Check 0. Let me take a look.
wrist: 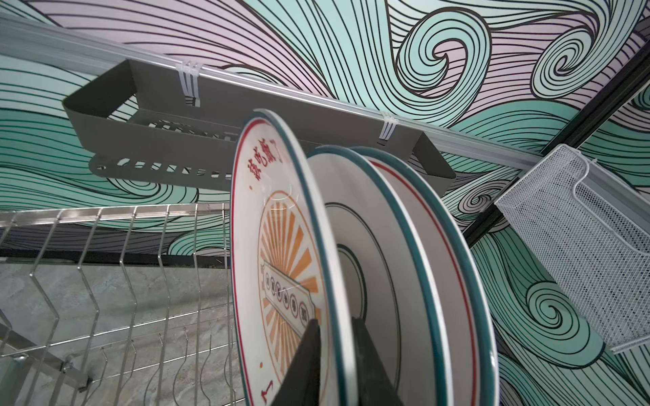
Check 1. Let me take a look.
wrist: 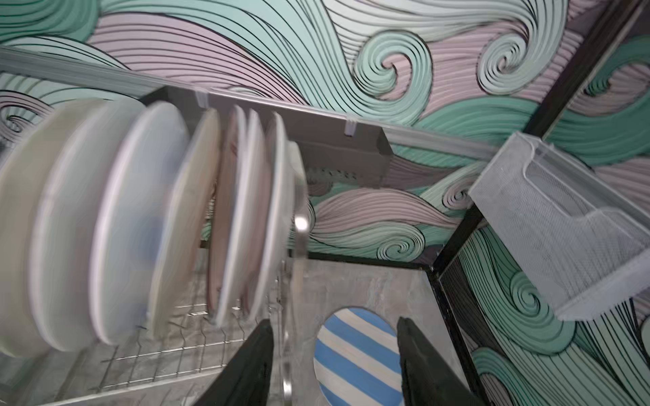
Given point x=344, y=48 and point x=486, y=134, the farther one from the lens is point x=486, y=134.
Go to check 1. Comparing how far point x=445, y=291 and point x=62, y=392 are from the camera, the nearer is point x=62, y=392.
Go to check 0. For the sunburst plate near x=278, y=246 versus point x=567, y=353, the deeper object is point x=567, y=353.
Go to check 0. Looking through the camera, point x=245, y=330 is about 172 mm away.
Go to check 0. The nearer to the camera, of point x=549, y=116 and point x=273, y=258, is point x=273, y=258.
